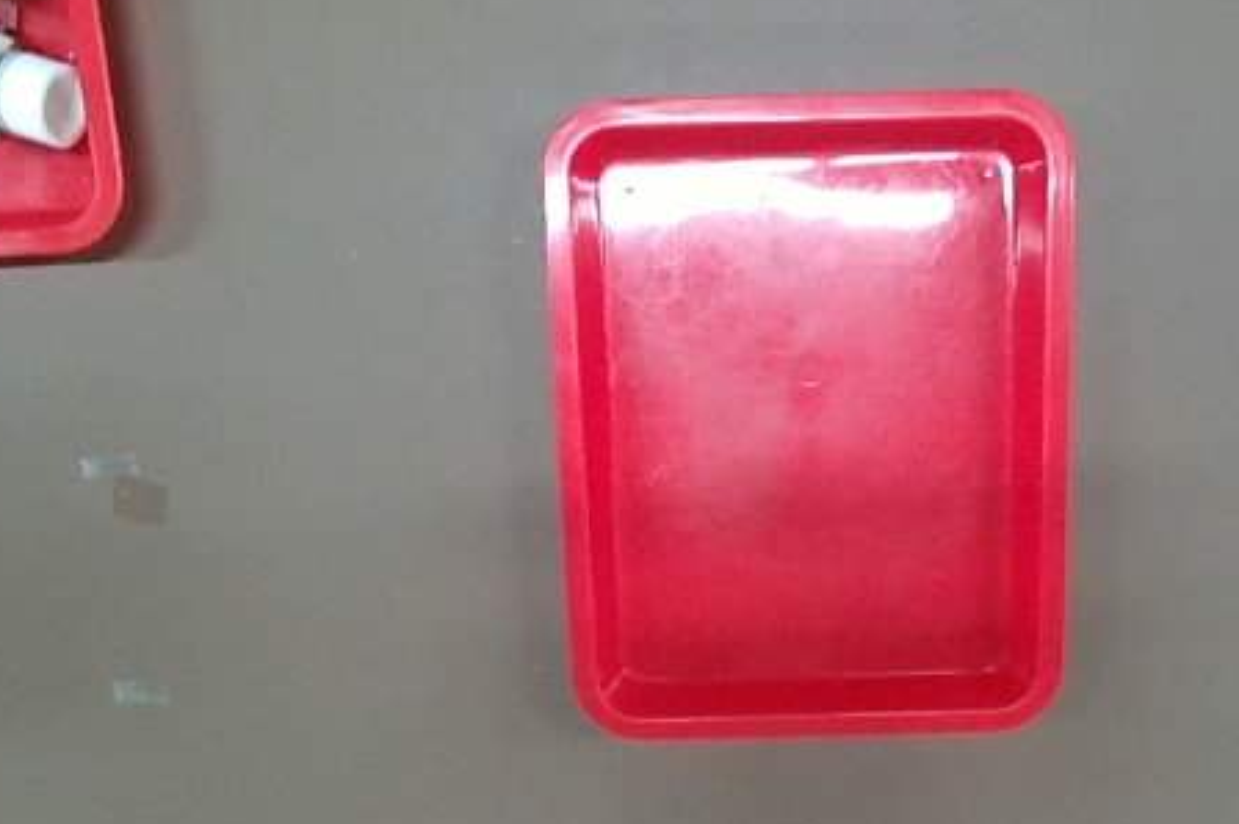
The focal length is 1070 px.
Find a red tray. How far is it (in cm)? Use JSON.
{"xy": [814, 291], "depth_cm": 56.9}
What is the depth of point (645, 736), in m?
0.581
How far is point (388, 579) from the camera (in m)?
0.599
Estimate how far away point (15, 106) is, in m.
0.513
